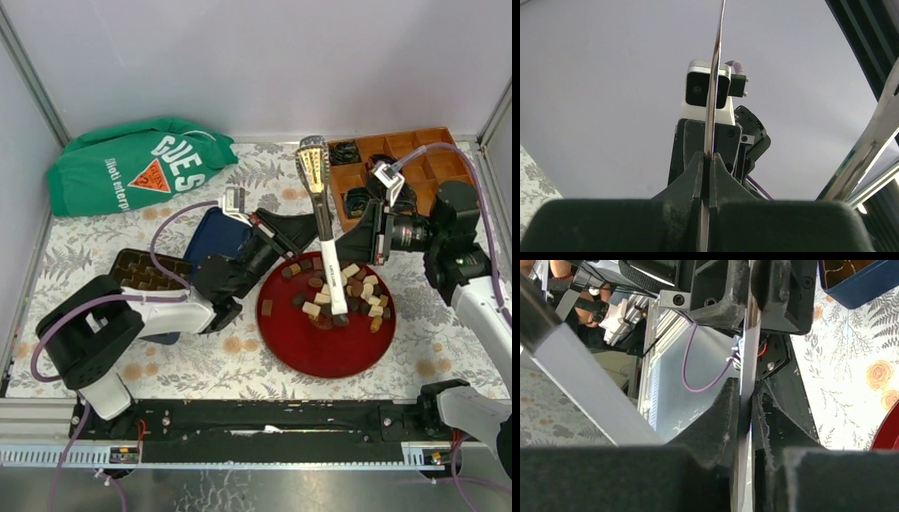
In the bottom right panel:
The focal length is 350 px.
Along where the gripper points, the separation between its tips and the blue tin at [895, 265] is 10.9 in.
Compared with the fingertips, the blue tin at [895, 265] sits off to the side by 7.5 in right.
